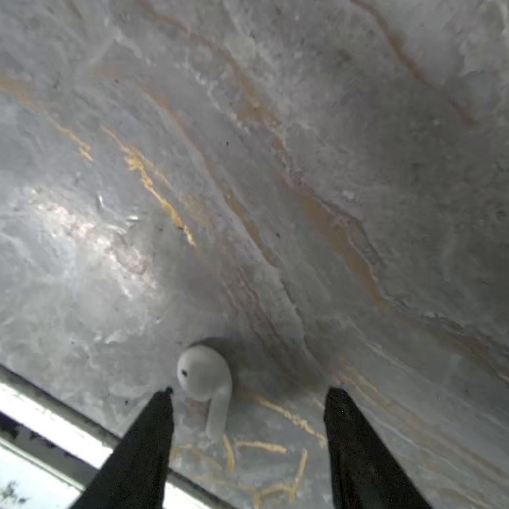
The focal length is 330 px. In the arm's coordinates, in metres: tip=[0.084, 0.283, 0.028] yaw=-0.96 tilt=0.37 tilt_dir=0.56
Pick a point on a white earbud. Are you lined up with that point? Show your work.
White earbud: pixel (203, 379)
Going straight down, the gripper lands at: (245, 368)
Offset right in the image ≈ -0.015 m
Offset up in the image ≈ -0.003 m
Image right, in the arm's axes = (cos(yaw), sin(yaw)) = (cos(-0.96), sin(-0.96)) = (0.574, -0.819)
Image up, in the arm's axes = (-sin(yaw), cos(yaw)) = (0.819, 0.574)
Move = offset right × image right + offset up × image up = -0.015 × (0.574, -0.819) + (-0.003) × (0.819, 0.574) = (-0.011, 0.011) m
Goal = tip + move = (0.084, 0.283) + (-0.011, 0.011) = (0.073, 0.294) m
Length of the move = √((-0.011)² + 0.011²) = 0.016 m
Lined up (within 0.02 m)? 0.016 < 0.02, so yes
